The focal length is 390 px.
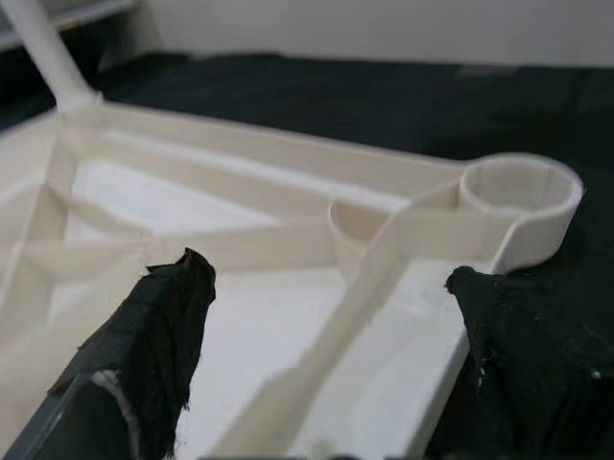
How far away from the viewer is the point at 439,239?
19.2 centimetres

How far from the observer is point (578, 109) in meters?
0.31

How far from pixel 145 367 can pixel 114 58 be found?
0.93 meters

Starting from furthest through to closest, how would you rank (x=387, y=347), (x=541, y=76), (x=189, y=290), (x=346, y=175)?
(x=541, y=76) > (x=346, y=175) > (x=387, y=347) > (x=189, y=290)

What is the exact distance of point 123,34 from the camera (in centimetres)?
80.2

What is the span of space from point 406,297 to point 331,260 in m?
0.04

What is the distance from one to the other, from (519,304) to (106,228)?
27.8 centimetres

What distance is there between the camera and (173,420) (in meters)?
0.07

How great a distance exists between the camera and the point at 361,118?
366mm

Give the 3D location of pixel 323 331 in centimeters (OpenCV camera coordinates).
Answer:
(0.5, 4.4, 16.8)

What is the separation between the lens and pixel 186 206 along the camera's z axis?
11.44 inches

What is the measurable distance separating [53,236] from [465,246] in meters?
0.27

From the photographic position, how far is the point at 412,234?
19.5cm

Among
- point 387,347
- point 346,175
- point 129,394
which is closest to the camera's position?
point 129,394

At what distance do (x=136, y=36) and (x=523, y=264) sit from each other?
876mm

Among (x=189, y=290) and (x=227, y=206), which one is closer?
(x=189, y=290)

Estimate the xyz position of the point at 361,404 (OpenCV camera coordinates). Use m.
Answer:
(0.019, 0.069, 0.152)

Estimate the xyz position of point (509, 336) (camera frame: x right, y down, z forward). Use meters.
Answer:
(0.039, 0.022, 0.078)

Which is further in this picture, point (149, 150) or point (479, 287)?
point (149, 150)

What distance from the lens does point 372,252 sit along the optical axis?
0.19 meters

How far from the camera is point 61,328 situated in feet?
0.64

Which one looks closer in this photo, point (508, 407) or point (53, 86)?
point (508, 407)

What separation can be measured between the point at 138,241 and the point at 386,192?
0.15 metres
